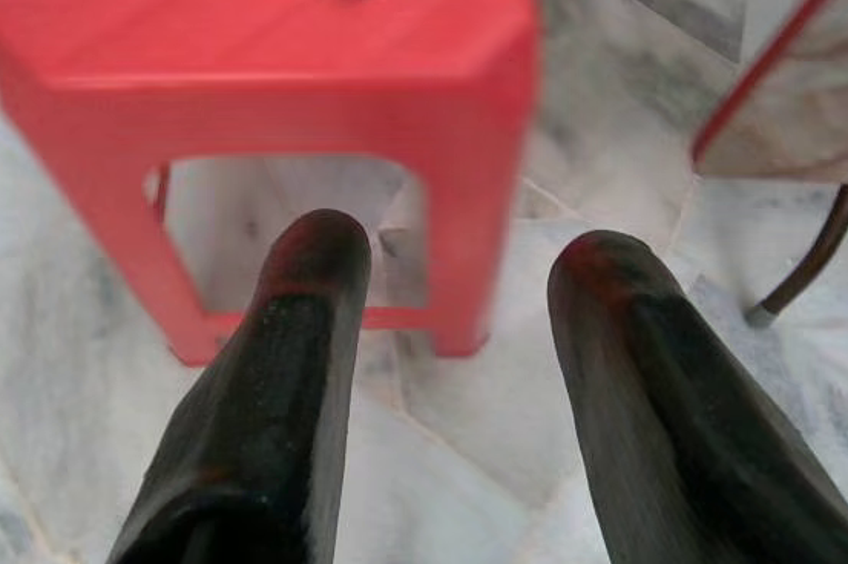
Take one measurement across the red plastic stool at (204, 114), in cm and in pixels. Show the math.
True size ≈ 24.7 cm
Opposite edges: (8, 114), (529, 114)
Apparent size = 529 − 8 = 521 px
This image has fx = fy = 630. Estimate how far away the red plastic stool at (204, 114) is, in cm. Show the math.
Depth = focal length × true size ÷ apparent size = 630 × 24.7 ÷ 521 = 29.9 cm
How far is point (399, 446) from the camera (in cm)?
65.0
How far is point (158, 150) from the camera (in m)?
0.308
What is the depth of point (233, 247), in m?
0.726
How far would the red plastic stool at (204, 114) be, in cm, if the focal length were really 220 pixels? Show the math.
Depth = focal length × true size ÷ apparent size = 220 × 24.7 ÷ 521 = 10.4 cm
